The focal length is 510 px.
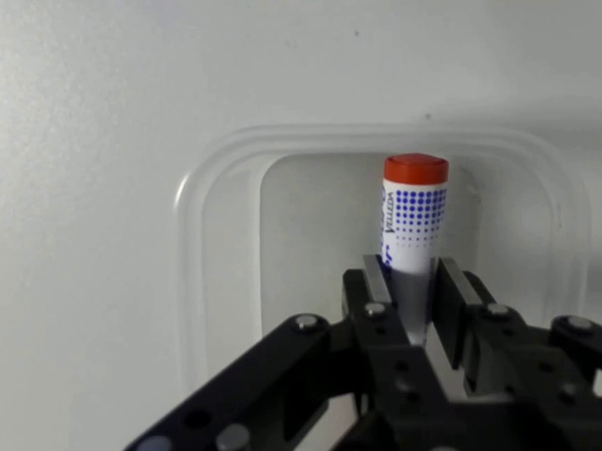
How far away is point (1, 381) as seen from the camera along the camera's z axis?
227 millimetres

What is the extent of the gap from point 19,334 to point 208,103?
129mm

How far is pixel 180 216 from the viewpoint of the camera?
199 mm

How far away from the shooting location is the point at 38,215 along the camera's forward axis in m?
0.20

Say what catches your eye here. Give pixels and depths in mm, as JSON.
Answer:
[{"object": "orange marker", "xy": [416, 215], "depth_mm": 153}]

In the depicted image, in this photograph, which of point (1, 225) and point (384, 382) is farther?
point (1, 225)

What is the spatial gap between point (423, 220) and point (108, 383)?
0.16 m

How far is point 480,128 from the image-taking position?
0.592 ft

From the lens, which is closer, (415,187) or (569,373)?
(569,373)

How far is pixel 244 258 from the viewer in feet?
0.66

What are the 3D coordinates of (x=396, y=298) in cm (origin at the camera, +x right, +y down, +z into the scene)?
(3.1, 2.4, 16.4)

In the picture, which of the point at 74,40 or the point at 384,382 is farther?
the point at 74,40

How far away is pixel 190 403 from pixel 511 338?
0.239 feet

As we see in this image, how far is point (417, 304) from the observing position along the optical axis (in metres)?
0.16

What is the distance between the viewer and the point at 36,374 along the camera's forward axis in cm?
22.4

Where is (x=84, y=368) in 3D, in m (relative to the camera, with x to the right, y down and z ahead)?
(-0.093, 0.062, 0.221)

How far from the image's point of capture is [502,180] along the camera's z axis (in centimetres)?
18.5

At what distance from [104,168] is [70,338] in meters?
0.08
